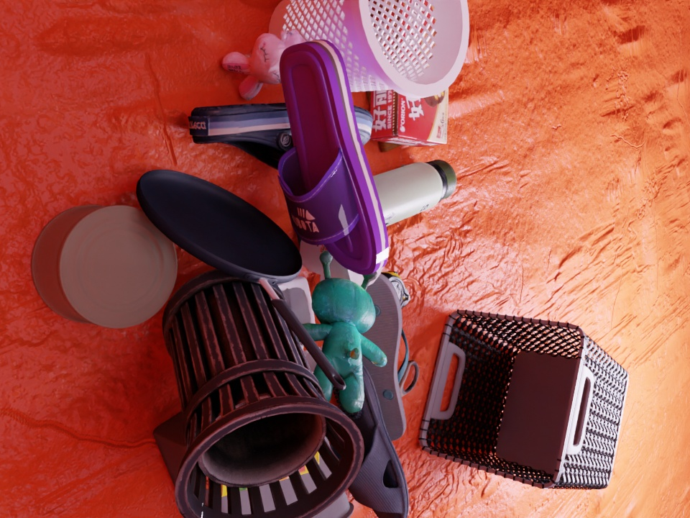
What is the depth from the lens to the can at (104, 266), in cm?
68.6
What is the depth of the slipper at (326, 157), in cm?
73.0
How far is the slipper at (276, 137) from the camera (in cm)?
82.3
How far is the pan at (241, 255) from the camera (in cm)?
67.6
